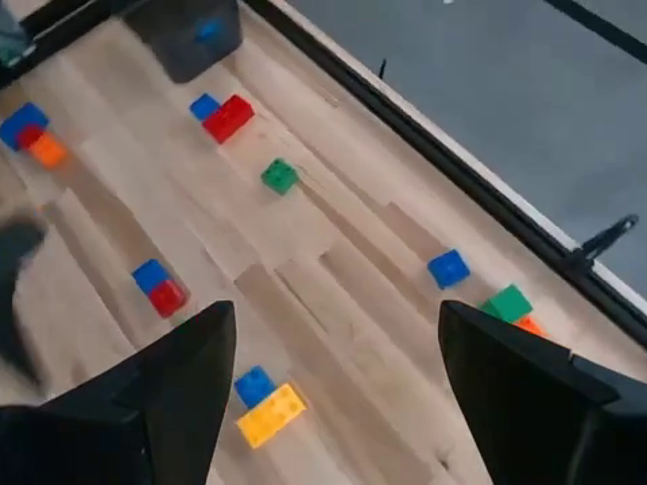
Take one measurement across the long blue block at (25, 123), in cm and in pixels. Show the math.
Actual size ~ 6.4 cm
Opposite edges: (3, 141), (41, 111)
Size in pixels = sqrt((41 - 3)**2 + (141 - 111)**2) = 48 px
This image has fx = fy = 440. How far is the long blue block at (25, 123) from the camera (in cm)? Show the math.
Distance from the camera = focal length * actual size / size in pixels = 440 * 6.4 / 48 = 58.7 cm
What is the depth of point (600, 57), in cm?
157.9
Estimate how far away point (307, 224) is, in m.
0.524
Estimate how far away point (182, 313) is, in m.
0.501
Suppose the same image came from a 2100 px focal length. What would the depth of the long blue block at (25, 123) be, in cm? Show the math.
Distance from the camera = focal length * actual size / size in pixels = 2100 * 6.4 / 48 = 280.0 cm
